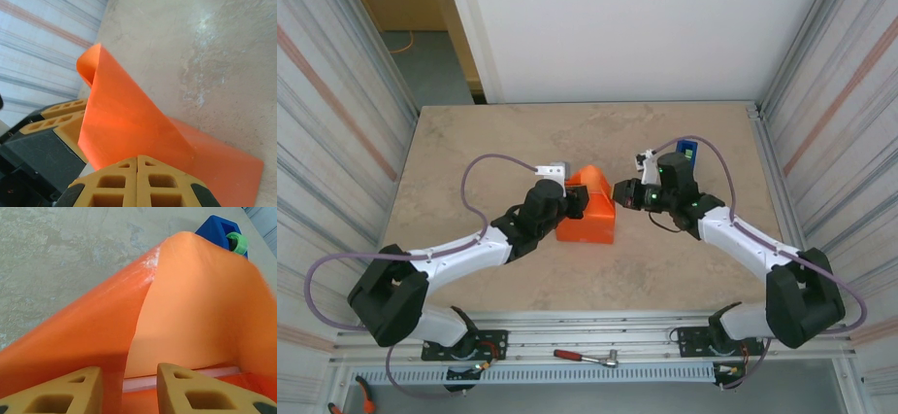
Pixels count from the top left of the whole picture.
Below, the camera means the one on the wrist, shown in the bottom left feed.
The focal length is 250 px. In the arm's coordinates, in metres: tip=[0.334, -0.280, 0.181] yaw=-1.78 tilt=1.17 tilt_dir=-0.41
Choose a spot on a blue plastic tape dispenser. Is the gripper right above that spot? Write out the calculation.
Blue plastic tape dispenser: at (220, 237)
Going straight down, the gripper lands at: (128, 375)
Offset right in the image ≈ 0.201 m
Offset up in the image ≈ 0.269 m
Image right, in the arm's axes = (cos(yaw), sin(yaw)) = (cos(-1.78), sin(-1.78)) = (-0.208, -0.978)
Image up, in the arm's axes = (-sin(yaw), cos(yaw)) = (0.978, -0.208)
Move = offset right * image right + offset up * image up = 0.201 * (-0.208, -0.978) + 0.269 * (0.978, -0.208) = (0.221, -0.253) m
Goal = tip + move = (0.334, -0.280) + (0.221, -0.253) = (0.555, -0.533) m
Length of the move = sqrt(0.221^2 + (-0.253)^2) = 0.336 m
Lined up (within 0.02 m)? 0.336 >= 0.02, so no
